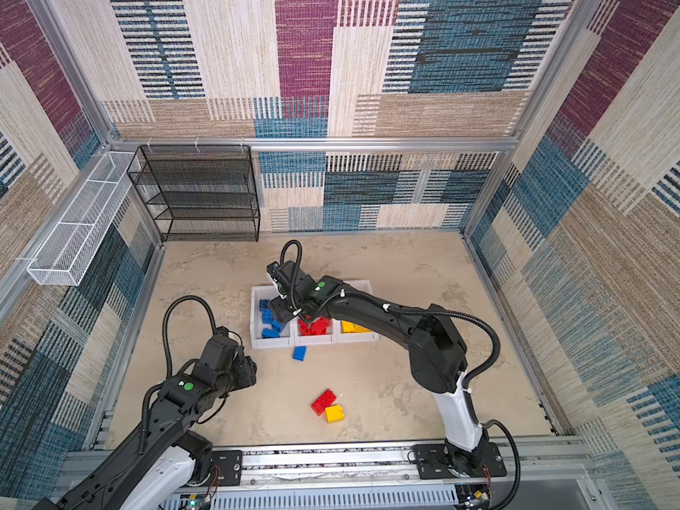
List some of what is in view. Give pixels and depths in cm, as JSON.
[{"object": "black wire shelf rack", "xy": [193, 192], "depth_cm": 111.4}, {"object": "white wire mesh basket", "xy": [65, 257], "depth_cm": 92.8}, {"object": "yellow lego", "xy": [335, 412], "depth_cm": 80.6}, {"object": "aluminium front rail", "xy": [559, 467], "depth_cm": 75.5}]
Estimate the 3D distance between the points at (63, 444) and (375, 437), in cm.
74.8
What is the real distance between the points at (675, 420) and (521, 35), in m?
0.859
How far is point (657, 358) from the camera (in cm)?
60.3
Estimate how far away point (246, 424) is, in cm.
81.5
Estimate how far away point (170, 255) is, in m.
1.183
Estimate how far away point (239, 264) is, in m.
1.145
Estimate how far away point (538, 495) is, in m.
0.718
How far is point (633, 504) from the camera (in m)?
0.667
